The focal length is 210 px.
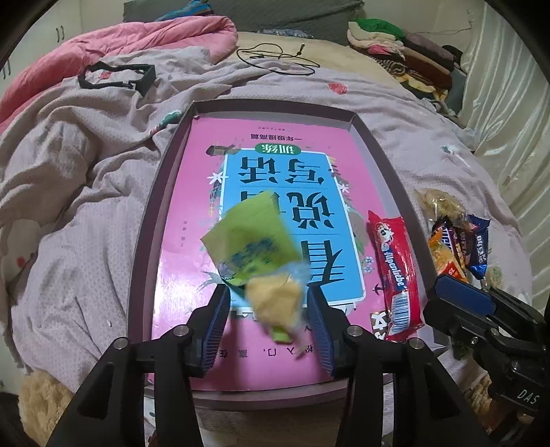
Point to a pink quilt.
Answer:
[138,38]

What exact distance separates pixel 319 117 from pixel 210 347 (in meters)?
0.287

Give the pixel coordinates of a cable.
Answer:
(275, 58)

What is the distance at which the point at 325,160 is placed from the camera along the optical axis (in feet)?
0.731

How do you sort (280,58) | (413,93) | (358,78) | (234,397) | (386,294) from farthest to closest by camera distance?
(413,93) → (280,58) → (358,78) → (386,294) → (234,397)

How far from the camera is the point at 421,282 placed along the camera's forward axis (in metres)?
0.148

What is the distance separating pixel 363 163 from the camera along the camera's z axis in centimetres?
22.9

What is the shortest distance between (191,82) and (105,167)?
0.232m

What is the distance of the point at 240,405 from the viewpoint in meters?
0.090

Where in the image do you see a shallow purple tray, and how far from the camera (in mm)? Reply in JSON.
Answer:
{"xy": [151, 220], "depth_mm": 144}

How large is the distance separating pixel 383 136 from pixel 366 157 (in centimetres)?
9.8

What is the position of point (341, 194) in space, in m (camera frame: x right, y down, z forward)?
(0.070, -0.040, 0.199)

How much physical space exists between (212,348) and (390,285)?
0.438 ft

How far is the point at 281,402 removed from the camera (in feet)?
0.308

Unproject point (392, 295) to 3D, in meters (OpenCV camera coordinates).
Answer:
(0.093, 0.046, 0.138)

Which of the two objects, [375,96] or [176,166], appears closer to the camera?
[176,166]

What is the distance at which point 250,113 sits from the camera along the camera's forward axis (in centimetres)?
24.3

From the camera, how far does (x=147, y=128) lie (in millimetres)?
221

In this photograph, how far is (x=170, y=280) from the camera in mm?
141

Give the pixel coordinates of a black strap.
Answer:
(113, 77)

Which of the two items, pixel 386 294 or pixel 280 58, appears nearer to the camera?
pixel 386 294
